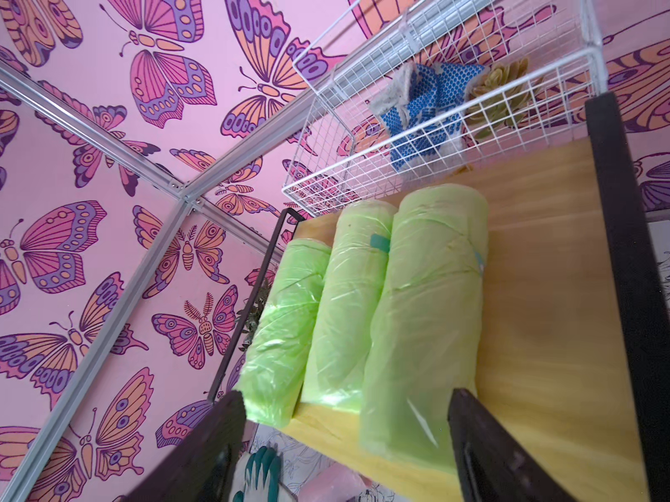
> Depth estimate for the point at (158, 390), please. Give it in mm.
662
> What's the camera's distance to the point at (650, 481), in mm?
82
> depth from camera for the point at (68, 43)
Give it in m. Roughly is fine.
0.46
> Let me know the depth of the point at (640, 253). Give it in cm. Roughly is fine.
11
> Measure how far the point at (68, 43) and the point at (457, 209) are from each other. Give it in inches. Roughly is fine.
26
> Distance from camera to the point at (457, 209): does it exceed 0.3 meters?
No
